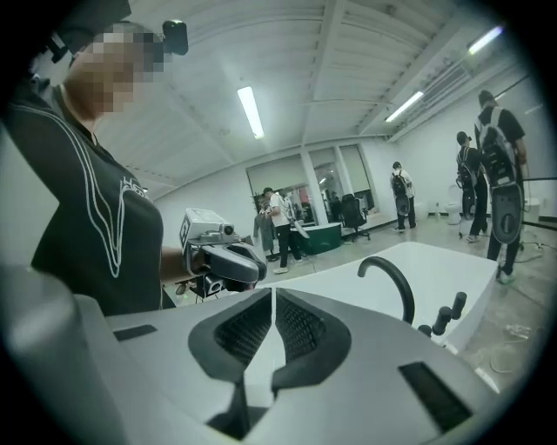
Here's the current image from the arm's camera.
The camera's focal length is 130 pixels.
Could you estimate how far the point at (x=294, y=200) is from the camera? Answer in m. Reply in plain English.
Looking through the camera, the point at (x=294, y=200) is about 3.459m away.
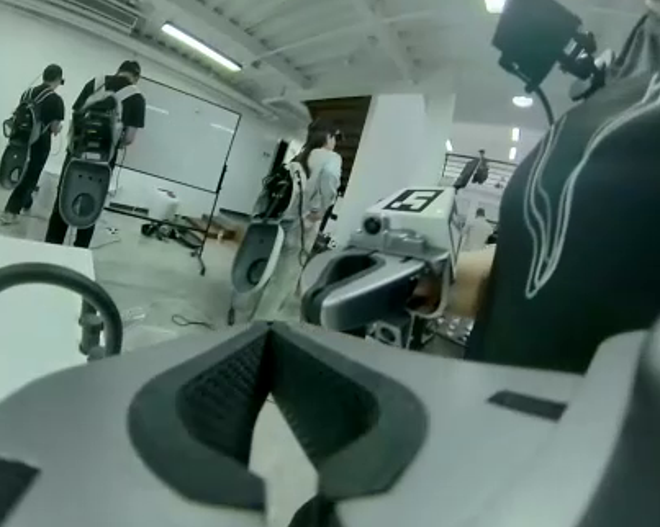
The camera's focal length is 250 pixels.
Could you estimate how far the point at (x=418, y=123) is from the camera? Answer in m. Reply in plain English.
Looking through the camera, the point at (x=418, y=123) is about 2.595m away.
